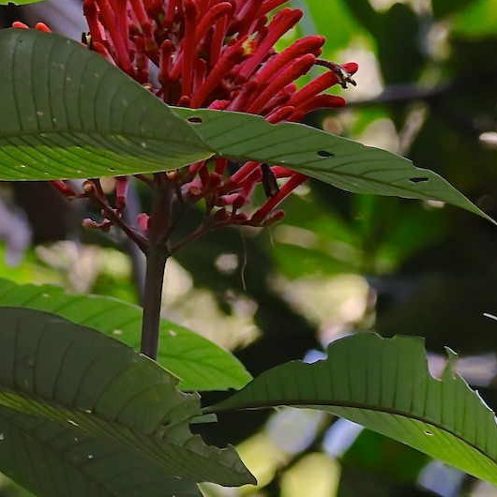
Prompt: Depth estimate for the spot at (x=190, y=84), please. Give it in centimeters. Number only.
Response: 92.2

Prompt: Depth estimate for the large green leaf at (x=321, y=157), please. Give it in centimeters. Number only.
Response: 82.8

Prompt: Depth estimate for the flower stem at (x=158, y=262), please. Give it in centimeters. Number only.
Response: 88.6

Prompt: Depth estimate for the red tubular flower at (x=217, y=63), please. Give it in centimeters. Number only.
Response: 91.4

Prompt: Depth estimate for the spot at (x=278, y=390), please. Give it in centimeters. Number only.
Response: 88.3

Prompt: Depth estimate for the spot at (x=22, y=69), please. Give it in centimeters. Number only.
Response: 80.3

